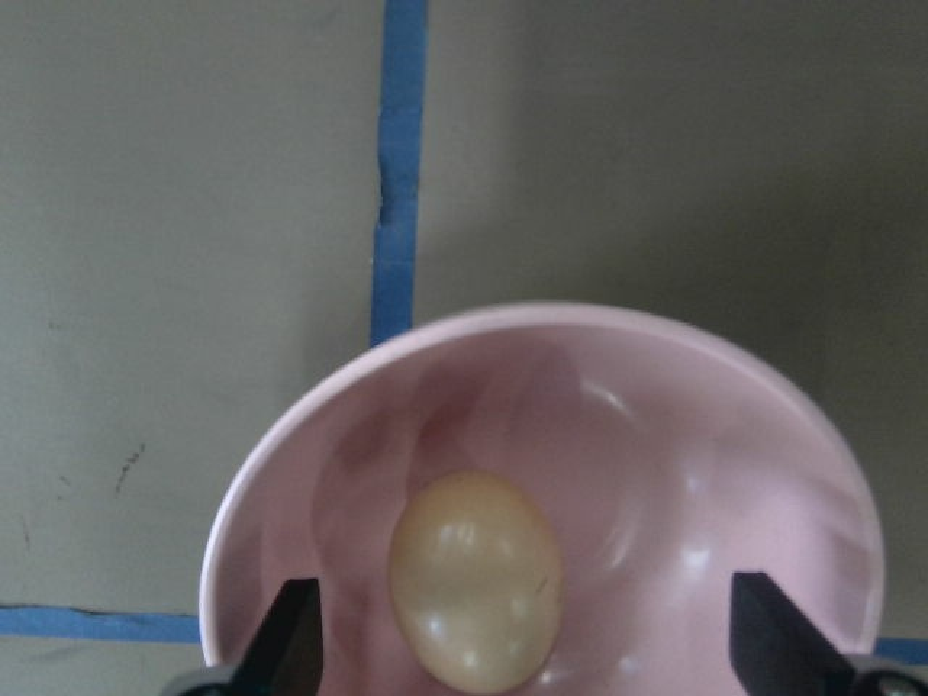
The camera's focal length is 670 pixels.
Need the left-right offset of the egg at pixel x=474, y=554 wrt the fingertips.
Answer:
0.4 in left
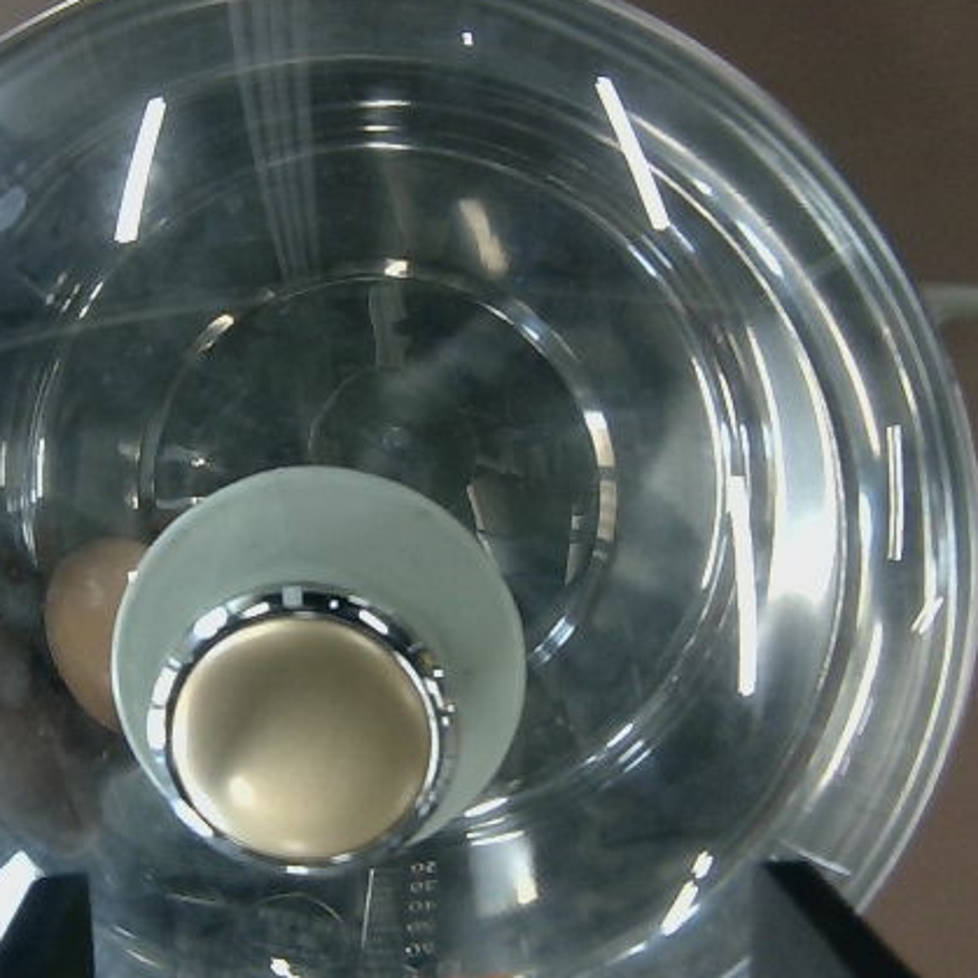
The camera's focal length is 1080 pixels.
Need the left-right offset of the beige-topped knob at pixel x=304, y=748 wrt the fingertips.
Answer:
0.6 in left
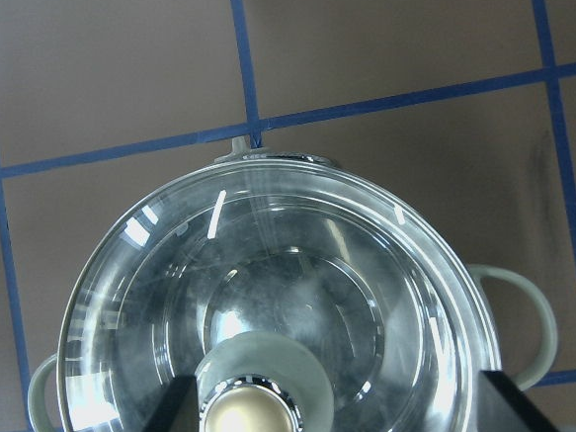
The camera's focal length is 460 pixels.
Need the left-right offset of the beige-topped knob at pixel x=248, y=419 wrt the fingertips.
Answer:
1.3 in left
